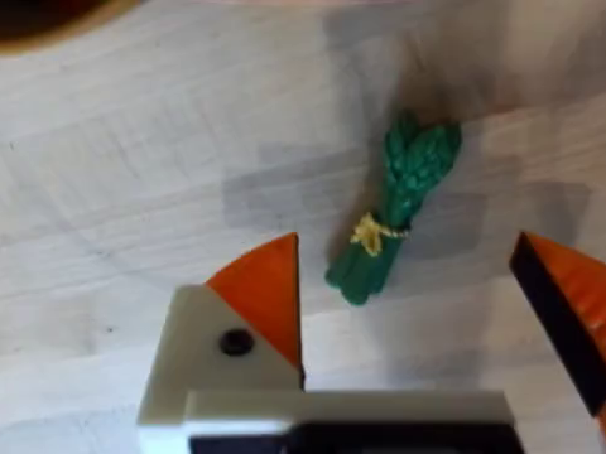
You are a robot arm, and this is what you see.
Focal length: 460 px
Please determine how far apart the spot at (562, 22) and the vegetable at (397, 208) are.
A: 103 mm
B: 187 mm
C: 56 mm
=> A
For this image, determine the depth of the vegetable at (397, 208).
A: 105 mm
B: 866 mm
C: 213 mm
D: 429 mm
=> C
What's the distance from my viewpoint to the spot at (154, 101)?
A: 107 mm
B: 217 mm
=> B
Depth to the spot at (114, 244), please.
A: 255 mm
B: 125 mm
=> A
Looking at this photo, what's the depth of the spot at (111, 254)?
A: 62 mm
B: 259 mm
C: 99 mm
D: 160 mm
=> B
